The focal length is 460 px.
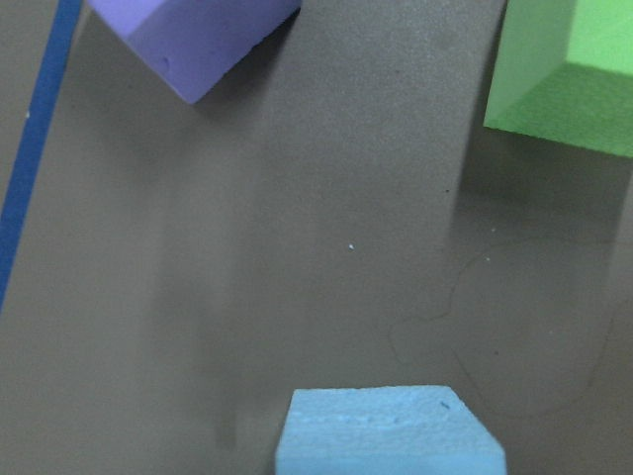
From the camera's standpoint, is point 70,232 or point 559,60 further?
point 70,232

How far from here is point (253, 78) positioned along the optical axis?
178mm

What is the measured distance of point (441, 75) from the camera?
17.7 centimetres

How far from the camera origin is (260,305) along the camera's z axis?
17.6cm

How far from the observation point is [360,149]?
0.579 ft

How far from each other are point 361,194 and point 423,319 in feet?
0.175

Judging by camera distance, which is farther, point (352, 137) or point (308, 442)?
point (352, 137)

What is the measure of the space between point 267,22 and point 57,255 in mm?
120

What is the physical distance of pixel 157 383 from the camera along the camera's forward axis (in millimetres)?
176

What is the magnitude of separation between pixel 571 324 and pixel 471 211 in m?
0.057

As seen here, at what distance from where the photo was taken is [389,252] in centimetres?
17.5

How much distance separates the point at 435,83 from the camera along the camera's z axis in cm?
17.7

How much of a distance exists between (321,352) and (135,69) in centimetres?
13.2

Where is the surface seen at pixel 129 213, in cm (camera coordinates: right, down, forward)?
(-7.3, -0.9, 17.8)

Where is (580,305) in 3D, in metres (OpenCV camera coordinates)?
(0.100, 0.026, 0.173)

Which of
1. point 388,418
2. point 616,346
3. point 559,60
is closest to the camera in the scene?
point 559,60

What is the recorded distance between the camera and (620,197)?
17.4 centimetres

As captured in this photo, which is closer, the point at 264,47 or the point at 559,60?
the point at 559,60

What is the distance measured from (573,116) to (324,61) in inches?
3.55

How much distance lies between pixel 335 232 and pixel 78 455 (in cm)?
13.2

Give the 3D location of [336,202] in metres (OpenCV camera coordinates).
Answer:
(0.008, -0.013, 0.176)

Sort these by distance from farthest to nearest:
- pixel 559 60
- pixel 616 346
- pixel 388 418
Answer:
pixel 616 346, pixel 388 418, pixel 559 60

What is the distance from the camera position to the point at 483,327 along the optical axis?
17.4 centimetres
